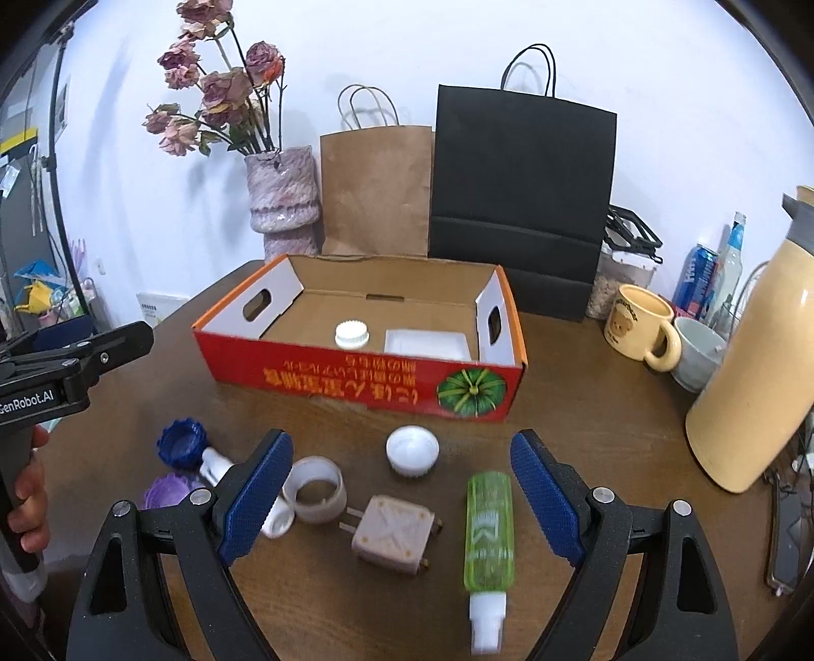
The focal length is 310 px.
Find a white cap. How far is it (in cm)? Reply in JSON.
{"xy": [412, 450], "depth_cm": 23.3}
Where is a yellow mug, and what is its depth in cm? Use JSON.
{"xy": [638, 328], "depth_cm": 32.6}
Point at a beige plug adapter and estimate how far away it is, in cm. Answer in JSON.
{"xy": [394, 534], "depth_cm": 16.2}
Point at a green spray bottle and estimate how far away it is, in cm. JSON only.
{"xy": [488, 529], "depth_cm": 16.3}
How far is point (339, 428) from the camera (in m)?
0.27
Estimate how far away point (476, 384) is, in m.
0.25
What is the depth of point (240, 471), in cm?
7.7
